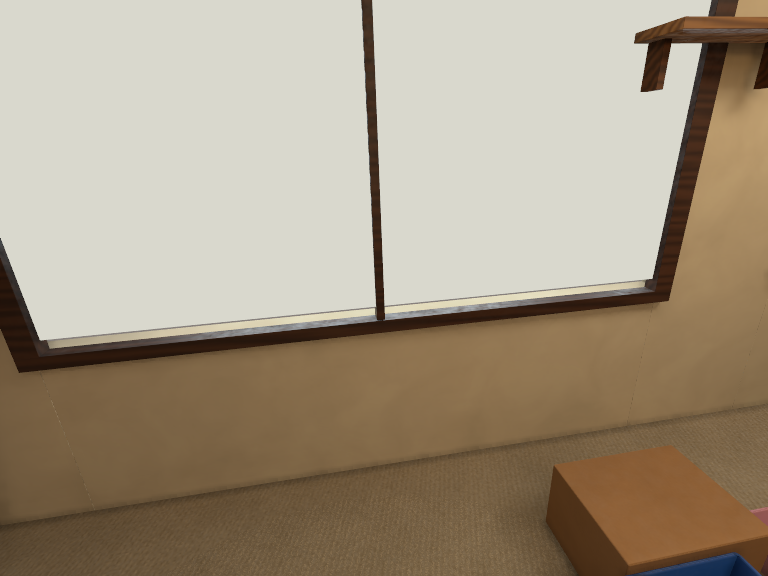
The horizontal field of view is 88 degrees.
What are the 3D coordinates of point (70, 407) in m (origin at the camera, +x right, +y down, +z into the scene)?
(-1.329, 0.507, 1.674)

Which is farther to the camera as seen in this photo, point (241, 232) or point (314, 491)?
point (314, 491)

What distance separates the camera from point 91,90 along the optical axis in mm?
1291

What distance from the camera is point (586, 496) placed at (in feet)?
4.82

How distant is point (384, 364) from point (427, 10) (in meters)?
1.42

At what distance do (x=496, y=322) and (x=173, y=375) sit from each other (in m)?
1.47

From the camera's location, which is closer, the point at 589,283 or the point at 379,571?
the point at 379,571

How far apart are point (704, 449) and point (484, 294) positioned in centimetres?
150.9

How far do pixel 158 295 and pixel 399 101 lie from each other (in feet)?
3.90

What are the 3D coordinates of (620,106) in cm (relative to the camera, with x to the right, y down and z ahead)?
(95.9, -73.6, 160.1)

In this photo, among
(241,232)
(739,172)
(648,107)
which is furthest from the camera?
(739,172)

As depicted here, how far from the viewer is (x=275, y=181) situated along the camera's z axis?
1.48 m

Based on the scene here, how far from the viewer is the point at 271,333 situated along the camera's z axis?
5.457ft

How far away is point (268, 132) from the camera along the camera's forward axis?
142.0cm

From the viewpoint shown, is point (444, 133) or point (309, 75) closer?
point (309, 75)

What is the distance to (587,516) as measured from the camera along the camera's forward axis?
4.656 ft

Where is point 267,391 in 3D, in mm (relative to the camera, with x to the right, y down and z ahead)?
(-532, 473, 1805)

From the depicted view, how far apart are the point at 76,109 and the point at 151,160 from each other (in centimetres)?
25.6

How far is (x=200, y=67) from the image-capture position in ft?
4.33

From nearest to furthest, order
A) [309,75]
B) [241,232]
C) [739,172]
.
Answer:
[309,75], [241,232], [739,172]

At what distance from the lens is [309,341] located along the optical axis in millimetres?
1754

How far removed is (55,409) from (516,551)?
2007mm

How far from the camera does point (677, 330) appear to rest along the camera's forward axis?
2.09 m
